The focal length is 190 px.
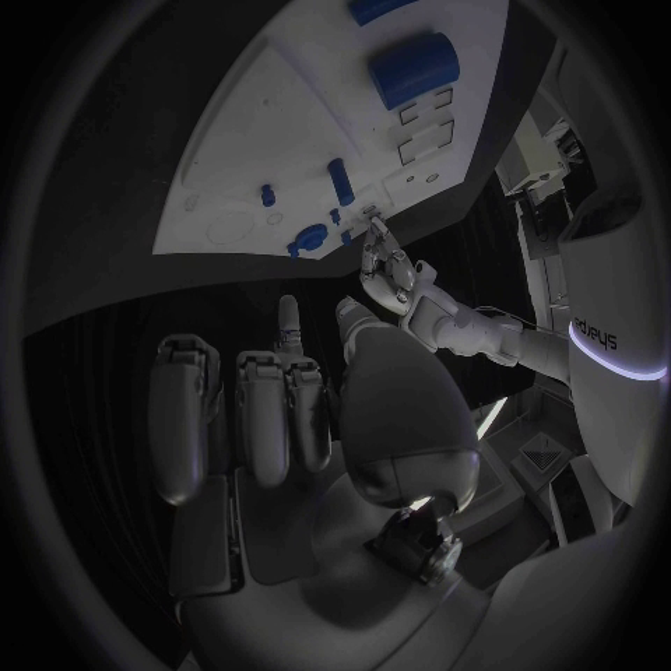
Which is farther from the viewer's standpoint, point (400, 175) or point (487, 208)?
point (487, 208)

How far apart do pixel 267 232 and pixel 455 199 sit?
463mm

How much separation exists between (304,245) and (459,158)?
0.971 feet

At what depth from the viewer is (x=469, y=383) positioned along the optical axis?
3.614ft

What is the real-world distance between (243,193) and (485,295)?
1463 mm

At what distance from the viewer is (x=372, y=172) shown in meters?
0.22

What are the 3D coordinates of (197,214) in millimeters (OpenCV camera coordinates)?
(-144, -105, 157)

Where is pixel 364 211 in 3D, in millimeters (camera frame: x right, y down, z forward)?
(60, -177, 306)

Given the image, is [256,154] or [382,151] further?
[382,151]

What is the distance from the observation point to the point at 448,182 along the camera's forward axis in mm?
275

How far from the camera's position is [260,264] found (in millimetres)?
371

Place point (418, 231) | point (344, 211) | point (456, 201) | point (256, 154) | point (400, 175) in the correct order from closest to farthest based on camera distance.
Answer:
point (256, 154)
point (400, 175)
point (344, 211)
point (456, 201)
point (418, 231)

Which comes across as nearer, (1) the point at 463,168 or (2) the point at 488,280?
(1) the point at 463,168

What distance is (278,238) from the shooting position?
0.30 metres

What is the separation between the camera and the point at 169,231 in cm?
15.1

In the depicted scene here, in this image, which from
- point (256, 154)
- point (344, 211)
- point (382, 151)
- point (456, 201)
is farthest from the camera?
point (456, 201)

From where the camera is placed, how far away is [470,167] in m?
0.24

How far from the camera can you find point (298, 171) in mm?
157

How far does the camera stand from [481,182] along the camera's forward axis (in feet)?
1.00

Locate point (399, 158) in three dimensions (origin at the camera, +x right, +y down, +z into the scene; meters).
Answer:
(0.091, -0.189, 0.199)

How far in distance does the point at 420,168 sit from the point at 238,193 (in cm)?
24.5

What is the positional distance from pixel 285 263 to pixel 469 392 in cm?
136.7

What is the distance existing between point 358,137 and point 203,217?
18.1cm
